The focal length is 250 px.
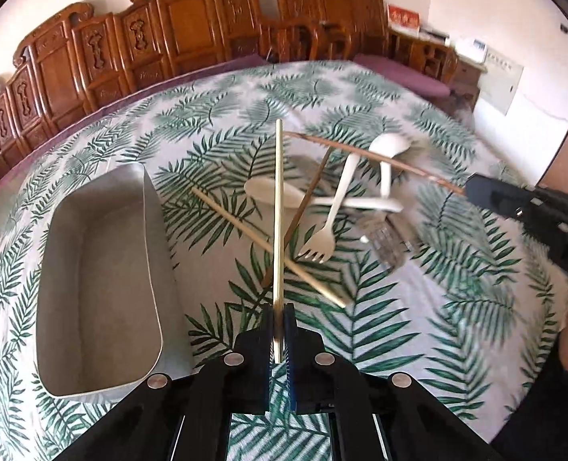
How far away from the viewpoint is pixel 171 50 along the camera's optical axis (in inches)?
32.95

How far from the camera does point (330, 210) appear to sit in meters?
0.224

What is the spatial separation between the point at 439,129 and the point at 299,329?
0.451m

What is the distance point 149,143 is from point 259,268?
0.935 ft

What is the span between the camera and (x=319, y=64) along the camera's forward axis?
0.569 meters

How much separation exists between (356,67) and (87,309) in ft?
2.600

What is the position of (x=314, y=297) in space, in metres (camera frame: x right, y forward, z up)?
(0.023, 0.183, -0.051)

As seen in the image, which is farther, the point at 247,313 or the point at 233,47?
the point at 233,47

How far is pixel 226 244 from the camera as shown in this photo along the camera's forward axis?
213 millimetres

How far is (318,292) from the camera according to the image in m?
0.185

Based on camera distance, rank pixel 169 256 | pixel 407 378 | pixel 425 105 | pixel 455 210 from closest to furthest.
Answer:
pixel 407 378, pixel 169 256, pixel 455 210, pixel 425 105

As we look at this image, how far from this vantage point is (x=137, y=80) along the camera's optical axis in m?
0.857

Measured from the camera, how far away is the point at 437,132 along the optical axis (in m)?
0.355

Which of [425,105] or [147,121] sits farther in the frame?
[425,105]

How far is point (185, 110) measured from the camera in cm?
39.4

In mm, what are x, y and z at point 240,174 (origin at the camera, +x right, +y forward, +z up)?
(-49, 270, 63)

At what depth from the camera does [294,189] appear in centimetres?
24.6

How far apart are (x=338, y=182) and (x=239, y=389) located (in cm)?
23.1

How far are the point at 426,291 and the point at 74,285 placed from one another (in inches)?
13.13

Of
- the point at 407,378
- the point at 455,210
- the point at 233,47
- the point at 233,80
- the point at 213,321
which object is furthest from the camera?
the point at 233,47

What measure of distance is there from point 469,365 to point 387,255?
126 mm

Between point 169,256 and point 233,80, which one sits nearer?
point 169,256

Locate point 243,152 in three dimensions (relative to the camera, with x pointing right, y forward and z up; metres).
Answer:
(-0.050, 0.295, 0.098)
